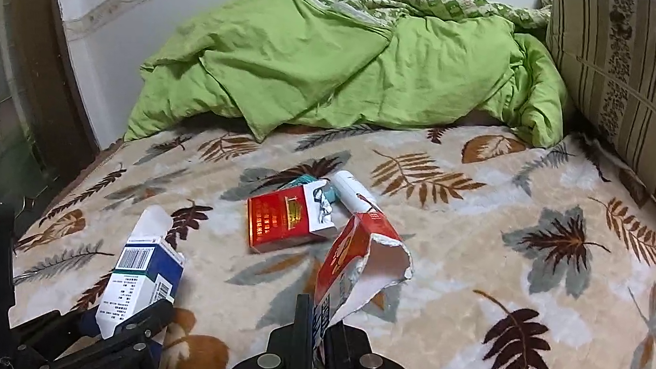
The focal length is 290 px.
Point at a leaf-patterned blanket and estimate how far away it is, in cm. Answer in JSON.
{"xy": [530, 278], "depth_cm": 21.0}
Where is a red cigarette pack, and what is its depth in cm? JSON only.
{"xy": [286, 223], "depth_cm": 28.5}
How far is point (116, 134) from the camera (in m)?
0.992
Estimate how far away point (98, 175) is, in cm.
54.9
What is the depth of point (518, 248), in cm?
24.0
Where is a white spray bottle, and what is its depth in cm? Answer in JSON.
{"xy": [355, 190], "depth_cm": 31.2}
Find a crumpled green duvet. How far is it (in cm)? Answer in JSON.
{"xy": [340, 73], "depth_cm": 49.8}
